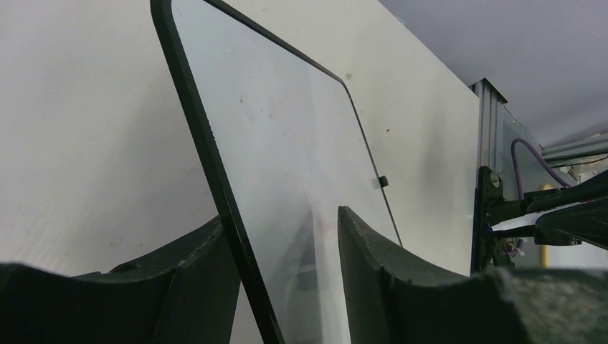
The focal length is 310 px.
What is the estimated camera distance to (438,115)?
539 mm

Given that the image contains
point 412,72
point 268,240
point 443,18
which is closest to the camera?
point 268,240

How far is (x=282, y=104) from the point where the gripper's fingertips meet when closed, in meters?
0.07

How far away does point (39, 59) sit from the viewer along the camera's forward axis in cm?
23.8

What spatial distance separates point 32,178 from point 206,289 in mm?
213

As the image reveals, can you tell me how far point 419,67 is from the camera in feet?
1.76

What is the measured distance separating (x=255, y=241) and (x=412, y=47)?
1.753ft

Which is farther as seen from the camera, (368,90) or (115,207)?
(368,90)

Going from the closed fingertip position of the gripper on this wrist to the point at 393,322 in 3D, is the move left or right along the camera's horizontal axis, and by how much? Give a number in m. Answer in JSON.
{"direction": "right", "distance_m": 0.023}

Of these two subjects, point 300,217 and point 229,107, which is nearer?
point 229,107

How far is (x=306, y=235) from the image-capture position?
15.0cm

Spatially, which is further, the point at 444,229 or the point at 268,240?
the point at 444,229

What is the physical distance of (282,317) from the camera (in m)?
0.11

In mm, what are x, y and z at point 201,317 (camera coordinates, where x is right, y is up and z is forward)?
(-29, -40, 88)

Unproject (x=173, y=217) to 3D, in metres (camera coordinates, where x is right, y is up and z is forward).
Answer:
(-0.112, -0.036, 0.268)

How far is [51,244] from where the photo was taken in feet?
0.72

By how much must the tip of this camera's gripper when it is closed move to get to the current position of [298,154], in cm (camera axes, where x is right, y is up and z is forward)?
(0.3, 2.9, 2.7)

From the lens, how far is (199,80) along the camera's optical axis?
0.378ft

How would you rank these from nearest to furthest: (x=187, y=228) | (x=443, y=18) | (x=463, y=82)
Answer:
(x=187, y=228) < (x=443, y=18) < (x=463, y=82)

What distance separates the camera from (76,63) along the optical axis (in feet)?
0.82

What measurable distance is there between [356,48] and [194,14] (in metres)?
0.36

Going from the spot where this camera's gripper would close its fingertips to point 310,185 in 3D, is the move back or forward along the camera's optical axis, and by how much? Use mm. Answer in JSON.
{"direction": "forward", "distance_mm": 25}

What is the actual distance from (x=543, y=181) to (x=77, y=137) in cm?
90.0

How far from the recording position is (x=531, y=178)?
2.289 ft

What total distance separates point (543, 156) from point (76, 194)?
36.90 inches

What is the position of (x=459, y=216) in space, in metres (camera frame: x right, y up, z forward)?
(0.261, -0.068, 0.510)

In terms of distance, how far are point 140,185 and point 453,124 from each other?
518 millimetres
